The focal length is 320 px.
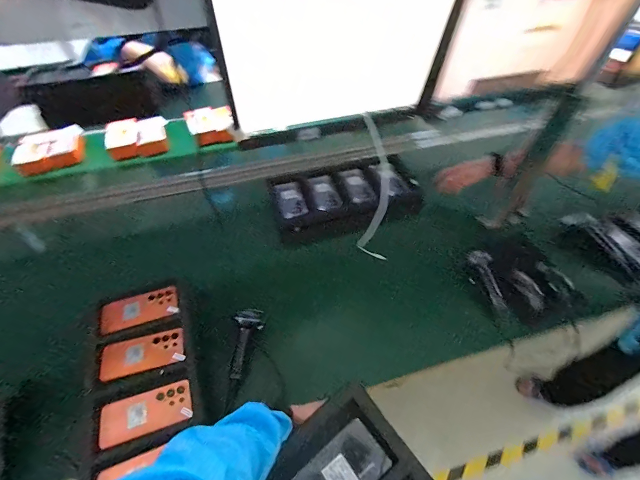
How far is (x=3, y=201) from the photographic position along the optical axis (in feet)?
3.884

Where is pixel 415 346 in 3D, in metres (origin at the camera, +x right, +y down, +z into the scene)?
(0.264, 0.296, 0.891)

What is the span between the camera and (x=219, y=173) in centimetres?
119.8

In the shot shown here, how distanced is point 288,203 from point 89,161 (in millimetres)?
944

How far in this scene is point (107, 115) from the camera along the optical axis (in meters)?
1.476

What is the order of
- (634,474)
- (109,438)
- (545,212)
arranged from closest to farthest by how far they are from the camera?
(109,438) → (545,212) → (634,474)

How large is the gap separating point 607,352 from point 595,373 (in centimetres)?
10.0

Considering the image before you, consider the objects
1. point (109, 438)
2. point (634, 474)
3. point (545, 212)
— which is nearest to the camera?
point (109, 438)

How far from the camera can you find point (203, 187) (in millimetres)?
1162

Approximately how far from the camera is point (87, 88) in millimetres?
1362

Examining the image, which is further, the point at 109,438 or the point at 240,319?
the point at 240,319

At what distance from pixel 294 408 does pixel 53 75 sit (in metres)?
1.745

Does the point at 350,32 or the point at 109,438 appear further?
the point at 109,438

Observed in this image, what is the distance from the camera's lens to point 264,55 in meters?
0.484

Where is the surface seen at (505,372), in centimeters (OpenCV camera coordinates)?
(76.8, 54.8, 132.6)

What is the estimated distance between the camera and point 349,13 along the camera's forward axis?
472mm

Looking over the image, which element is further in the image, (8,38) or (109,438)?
(109,438)

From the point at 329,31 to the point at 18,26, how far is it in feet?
1.641

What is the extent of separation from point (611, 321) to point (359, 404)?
115.4cm

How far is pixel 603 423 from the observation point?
1256 millimetres

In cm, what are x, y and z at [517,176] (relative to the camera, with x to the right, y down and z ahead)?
(58.9, -19.0, 95.6)

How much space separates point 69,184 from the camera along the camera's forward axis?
1259 mm

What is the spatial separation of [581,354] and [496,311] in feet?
2.141
